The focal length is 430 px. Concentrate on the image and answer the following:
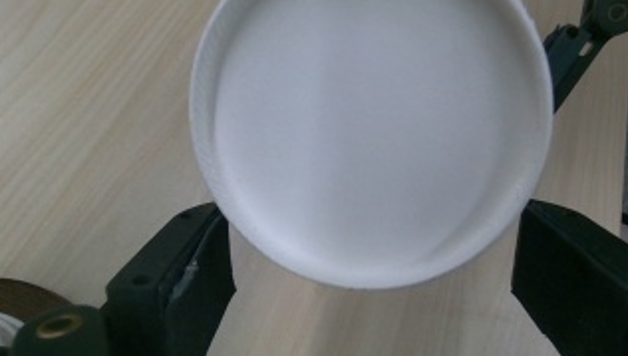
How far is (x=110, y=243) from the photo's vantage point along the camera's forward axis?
0.698ft

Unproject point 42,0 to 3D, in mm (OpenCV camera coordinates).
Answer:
(-167, -109, 278)

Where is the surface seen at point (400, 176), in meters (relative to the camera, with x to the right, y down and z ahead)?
(0.016, 0.000, 0.077)

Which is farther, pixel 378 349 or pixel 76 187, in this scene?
pixel 76 187

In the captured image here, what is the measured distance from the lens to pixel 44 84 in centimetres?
25.1

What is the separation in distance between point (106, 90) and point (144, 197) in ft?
0.238

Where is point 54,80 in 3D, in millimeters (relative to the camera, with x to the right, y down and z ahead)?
(-147, -55, 253)

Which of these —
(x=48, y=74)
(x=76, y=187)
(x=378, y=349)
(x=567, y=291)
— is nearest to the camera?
(x=567, y=291)

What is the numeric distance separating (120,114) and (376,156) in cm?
20.9

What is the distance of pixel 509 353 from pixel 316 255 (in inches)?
6.84

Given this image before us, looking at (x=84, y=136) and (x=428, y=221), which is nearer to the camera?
(x=428, y=221)

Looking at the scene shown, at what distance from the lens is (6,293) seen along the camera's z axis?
0.187 m

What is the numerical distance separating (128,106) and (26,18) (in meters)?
0.090

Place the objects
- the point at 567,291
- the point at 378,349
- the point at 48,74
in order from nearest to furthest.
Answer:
1. the point at 567,291
2. the point at 378,349
3. the point at 48,74

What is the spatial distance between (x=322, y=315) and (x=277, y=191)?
0.464 feet

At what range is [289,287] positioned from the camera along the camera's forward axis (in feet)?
0.693

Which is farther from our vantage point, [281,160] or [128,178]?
[128,178]

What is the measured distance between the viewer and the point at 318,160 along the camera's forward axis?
0.260 ft

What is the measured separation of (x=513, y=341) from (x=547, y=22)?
236 millimetres

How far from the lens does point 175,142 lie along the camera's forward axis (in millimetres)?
242

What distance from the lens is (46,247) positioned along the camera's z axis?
20.9 centimetres

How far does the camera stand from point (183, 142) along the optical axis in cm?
24.3

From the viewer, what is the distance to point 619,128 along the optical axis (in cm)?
27.7
